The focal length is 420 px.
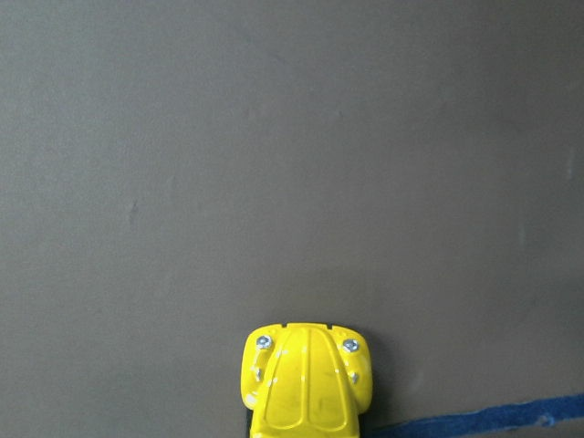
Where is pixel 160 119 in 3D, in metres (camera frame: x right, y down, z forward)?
(-0.053, -0.041, 0.170)

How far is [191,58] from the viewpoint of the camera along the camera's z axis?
0.169m

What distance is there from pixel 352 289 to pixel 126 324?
0.093 metres

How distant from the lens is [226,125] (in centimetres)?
16.9

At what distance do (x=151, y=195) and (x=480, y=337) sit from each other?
0.142 m

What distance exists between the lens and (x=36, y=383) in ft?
0.572

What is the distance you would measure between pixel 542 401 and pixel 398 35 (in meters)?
0.154

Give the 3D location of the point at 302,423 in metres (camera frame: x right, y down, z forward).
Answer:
(0.003, 0.068, 0.141)

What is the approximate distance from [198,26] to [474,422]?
19.1 cm

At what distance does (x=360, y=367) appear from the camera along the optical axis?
14.8 cm

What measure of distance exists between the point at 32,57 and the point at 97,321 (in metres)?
0.110

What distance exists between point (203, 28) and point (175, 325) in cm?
11.9

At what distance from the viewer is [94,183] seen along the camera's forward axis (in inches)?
6.74

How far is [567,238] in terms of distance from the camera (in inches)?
6.48

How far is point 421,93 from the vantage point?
16.5cm

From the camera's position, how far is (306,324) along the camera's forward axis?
0.532 ft

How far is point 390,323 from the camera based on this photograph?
0.552 ft

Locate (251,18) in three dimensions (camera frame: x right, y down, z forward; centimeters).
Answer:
(-1.6, -8.0, 16.7)
